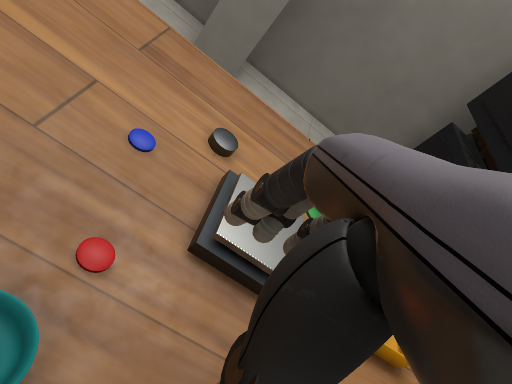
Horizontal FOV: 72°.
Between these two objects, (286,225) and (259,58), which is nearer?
(286,225)

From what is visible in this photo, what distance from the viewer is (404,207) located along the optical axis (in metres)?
0.068

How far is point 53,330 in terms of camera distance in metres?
0.309

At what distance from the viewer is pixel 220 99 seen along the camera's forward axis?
664 mm

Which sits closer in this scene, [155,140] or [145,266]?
[145,266]

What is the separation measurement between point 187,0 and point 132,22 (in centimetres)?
214.7

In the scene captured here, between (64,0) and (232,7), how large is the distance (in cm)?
170.5

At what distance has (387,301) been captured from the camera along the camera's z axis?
6.5cm

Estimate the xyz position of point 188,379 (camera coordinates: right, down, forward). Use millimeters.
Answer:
(-68, 190, 355)

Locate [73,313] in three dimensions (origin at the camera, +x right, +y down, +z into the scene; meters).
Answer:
(-0.169, 0.113, 0.326)

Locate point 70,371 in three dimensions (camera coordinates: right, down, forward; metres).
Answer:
(-0.159, 0.154, 0.301)

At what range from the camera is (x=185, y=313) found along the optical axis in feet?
1.284

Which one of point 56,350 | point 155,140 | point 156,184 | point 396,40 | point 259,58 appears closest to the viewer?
point 56,350

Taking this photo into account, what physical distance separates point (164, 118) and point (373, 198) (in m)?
0.506

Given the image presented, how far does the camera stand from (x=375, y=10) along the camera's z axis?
2.267m

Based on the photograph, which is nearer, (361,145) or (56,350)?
(361,145)

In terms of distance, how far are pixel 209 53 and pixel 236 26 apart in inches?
10.09

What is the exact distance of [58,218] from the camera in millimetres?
364

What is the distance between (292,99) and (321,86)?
0.248m

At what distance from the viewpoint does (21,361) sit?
0.870 ft

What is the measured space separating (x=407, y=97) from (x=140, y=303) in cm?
265.7

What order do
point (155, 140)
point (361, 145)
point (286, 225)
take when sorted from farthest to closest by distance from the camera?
1. point (155, 140)
2. point (286, 225)
3. point (361, 145)

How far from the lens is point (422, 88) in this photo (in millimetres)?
2513
